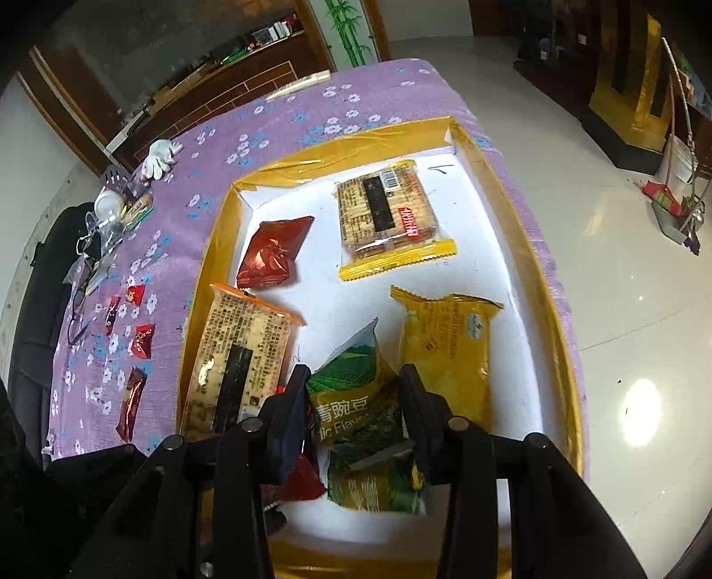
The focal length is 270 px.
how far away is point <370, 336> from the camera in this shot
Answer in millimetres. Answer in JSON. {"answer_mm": 106}
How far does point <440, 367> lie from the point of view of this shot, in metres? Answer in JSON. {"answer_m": 0.128}
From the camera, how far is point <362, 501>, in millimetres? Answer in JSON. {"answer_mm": 117}
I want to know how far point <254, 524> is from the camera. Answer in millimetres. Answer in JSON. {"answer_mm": 41}
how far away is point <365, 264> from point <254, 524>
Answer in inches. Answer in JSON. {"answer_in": 6.6}
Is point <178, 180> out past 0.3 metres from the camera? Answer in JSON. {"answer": true}
